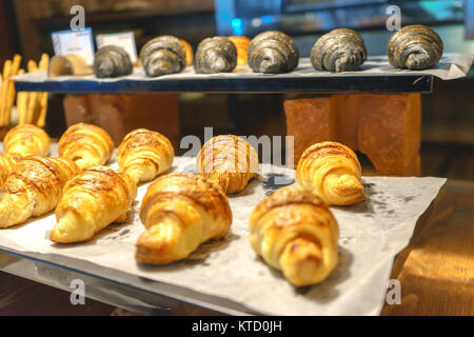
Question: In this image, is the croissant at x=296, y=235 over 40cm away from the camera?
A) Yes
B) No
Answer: A

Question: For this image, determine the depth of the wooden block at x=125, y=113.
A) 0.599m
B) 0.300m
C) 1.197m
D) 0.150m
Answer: C

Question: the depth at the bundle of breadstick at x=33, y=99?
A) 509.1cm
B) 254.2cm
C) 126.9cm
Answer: C

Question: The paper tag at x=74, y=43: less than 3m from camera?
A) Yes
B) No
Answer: A

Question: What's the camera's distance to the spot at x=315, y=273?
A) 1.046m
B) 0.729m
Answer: B

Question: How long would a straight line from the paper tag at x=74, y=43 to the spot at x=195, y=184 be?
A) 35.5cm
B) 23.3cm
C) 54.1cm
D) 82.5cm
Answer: C

